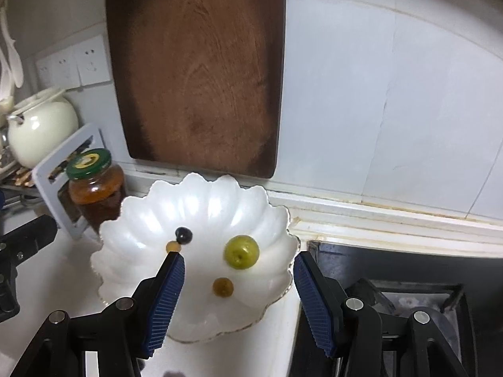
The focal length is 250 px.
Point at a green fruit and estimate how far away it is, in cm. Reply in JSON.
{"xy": [240, 251], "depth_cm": 31.9}
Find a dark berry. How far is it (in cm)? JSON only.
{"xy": [183, 235], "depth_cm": 36.7}
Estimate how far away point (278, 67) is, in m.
0.265
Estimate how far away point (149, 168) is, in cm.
47.3
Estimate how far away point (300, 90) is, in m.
0.306
